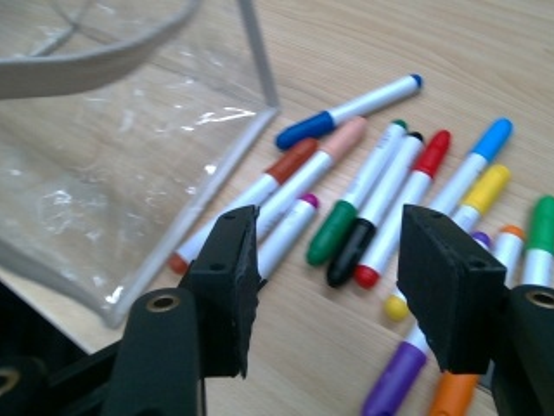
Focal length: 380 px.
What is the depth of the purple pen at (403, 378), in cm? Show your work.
Physical size: about 1.6 cm
Opposite edges: (387, 368), (413, 384)
Size in the image = sqrt((413 - 387)^2 + (384 - 368)^2) = 31 px
Distance = focal length * physical size / size in the image = 380 * 1.6 / 31 = 19.6 cm
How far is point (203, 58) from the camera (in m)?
0.349
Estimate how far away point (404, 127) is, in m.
0.285
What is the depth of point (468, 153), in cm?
28.5
